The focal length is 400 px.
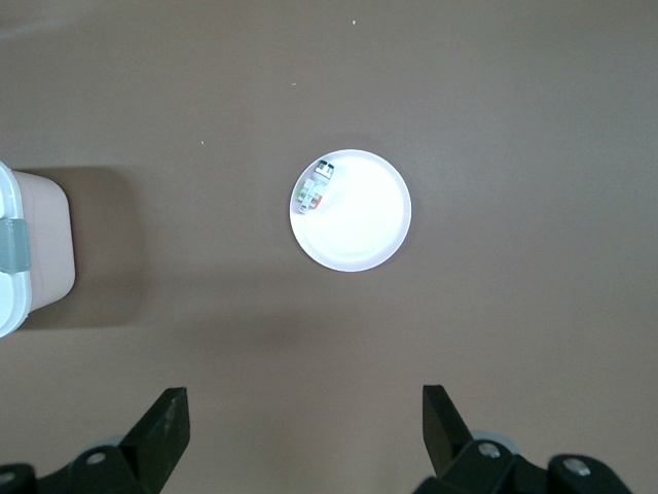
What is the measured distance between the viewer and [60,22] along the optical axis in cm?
60.5

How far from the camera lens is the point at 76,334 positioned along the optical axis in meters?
0.647

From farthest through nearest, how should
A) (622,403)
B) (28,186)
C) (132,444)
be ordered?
(622,403) > (28,186) > (132,444)

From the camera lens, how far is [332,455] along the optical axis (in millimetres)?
656

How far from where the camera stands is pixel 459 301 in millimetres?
630

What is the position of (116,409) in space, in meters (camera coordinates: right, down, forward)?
(-0.358, 0.267, 0.657)

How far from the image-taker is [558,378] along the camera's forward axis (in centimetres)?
63.8

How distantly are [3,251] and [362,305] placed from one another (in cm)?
47.9

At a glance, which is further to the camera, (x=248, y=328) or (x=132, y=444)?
(x=248, y=328)

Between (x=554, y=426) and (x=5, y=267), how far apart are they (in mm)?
822

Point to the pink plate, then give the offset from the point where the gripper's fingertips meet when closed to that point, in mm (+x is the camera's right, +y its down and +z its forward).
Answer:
[360,221], offset (56, -101, 457)

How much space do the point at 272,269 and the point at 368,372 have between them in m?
0.226

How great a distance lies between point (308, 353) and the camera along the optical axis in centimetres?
64.2

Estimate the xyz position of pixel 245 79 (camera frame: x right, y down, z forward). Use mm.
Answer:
(-132, -259, 607)

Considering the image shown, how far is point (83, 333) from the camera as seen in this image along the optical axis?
647mm

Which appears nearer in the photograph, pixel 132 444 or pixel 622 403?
pixel 132 444

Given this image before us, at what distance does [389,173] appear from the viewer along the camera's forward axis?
23.90 inches

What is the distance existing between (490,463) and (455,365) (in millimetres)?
580
